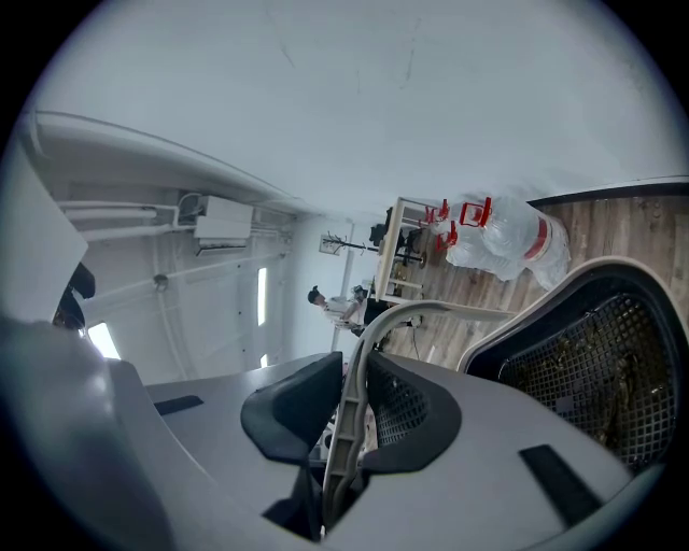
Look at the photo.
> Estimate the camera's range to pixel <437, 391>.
Around 0.056 metres.
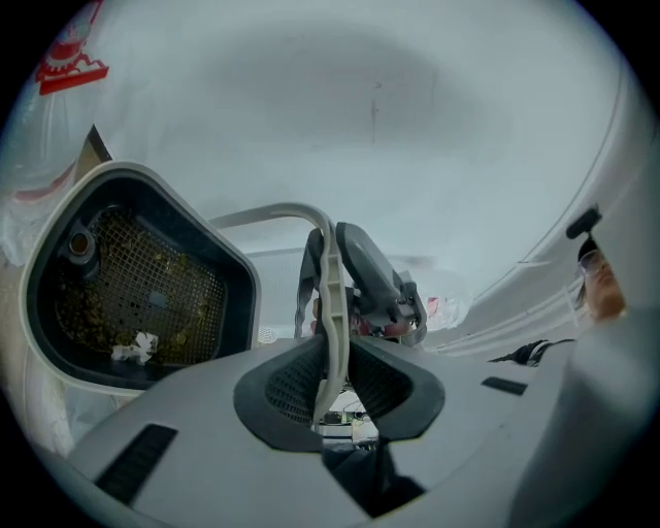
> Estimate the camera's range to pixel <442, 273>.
Around 0.540 metres.
